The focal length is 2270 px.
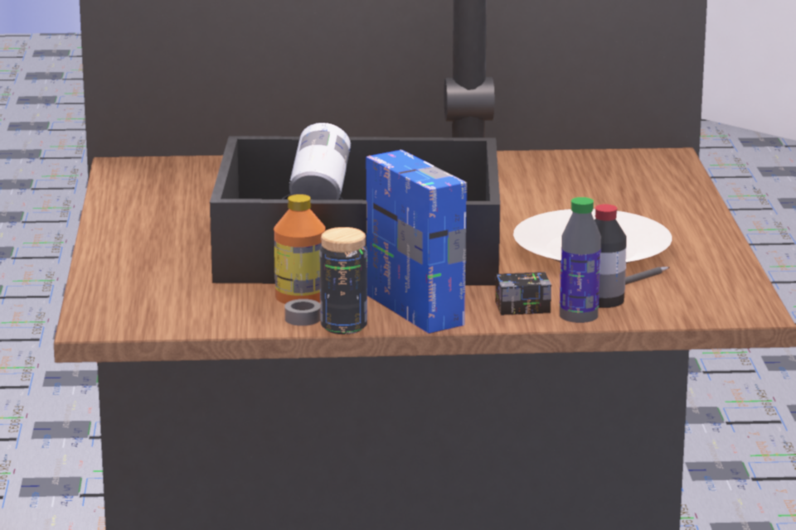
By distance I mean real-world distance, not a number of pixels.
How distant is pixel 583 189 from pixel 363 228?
537 mm

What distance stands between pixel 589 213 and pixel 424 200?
0.23 m

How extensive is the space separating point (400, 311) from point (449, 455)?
0.91m

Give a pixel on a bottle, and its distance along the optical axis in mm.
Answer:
(298, 252), 3065 mm

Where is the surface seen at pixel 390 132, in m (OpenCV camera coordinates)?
(-0.011, -0.216, 3.707)

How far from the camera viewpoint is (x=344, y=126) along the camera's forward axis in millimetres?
3699

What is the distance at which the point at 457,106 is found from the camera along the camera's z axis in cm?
354.7

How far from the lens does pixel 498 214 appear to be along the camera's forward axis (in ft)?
10.26

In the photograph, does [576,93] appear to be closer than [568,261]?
No

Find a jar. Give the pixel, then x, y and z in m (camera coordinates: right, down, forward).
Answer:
(343, 281), at (-0.071, 0.021, 2.964)

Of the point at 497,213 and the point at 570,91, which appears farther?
the point at 570,91

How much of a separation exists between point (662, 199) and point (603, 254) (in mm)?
471

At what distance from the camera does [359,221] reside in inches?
123.36

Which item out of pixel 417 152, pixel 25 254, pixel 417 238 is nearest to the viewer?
pixel 417 238

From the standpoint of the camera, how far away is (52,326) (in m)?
5.24

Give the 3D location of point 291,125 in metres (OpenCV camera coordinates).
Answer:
(-0.173, -0.227, 3.693)

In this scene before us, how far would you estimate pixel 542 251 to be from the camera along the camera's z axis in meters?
3.27

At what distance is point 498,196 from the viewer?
3152 mm

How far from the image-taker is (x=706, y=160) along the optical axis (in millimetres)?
6393
